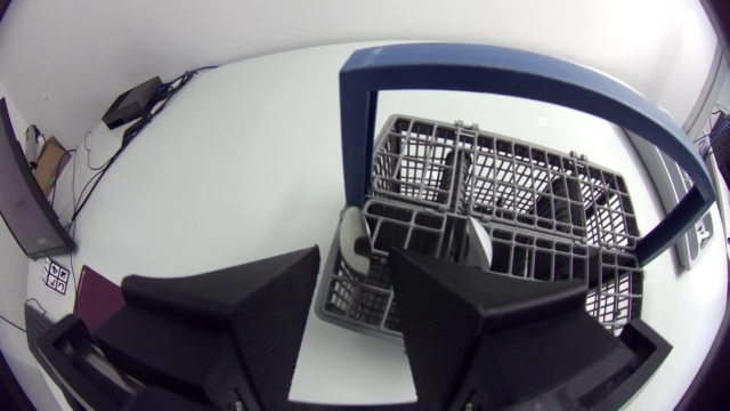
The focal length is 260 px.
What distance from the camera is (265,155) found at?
13.67 inches

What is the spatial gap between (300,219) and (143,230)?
0.900 feet

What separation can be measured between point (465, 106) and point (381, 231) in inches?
12.03

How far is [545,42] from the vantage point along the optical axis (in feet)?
1.435

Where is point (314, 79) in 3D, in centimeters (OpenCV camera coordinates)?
(-7.4, -19.6, 44.3)

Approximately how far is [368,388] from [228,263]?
0.200m

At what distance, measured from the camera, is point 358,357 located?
19.6cm

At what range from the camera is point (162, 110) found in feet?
1.642

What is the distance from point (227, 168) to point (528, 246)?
0.366 metres

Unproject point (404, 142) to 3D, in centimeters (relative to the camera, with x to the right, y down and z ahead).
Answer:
(3.4, -3.0, 17.3)

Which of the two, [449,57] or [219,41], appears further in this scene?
[219,41]

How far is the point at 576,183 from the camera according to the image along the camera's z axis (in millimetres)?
138

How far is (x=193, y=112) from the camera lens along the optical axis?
45.7 cm

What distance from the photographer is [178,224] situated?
30.1cm

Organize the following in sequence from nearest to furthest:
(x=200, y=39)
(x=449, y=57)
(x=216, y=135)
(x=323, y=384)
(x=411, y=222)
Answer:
(x=449, y=57) < (x=411, y=222) < (x=323, y=384) < (x=216, y=135) < (x=200, y=39)

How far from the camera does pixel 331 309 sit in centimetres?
12.0

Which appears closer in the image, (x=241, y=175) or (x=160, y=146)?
(x=241, y=175)
